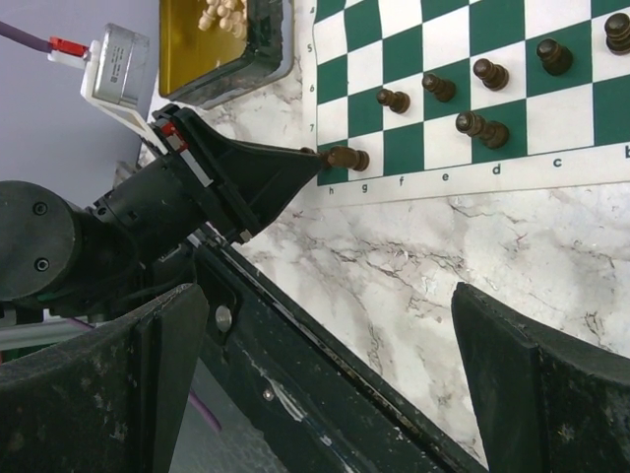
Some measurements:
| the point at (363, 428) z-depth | 35.2 centimeters |
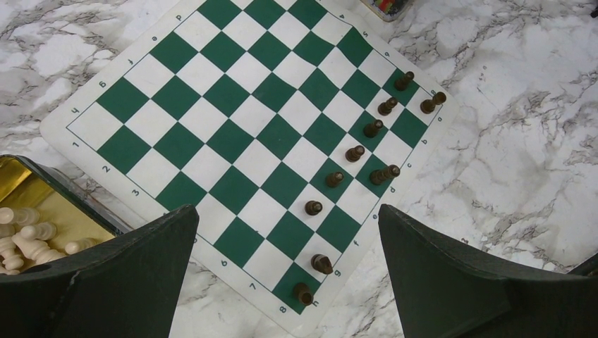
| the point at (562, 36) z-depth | 43.8 centimeters |
